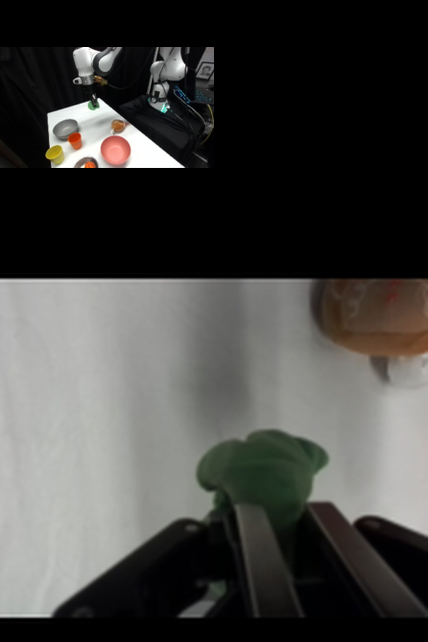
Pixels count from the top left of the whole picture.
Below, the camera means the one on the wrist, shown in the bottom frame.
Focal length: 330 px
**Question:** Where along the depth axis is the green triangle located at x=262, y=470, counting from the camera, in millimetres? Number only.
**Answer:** 132

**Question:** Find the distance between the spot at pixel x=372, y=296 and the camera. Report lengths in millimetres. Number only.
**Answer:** 249

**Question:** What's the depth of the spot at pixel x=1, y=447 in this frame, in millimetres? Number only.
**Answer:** 324

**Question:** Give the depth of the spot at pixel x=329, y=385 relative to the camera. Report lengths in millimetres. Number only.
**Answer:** 333

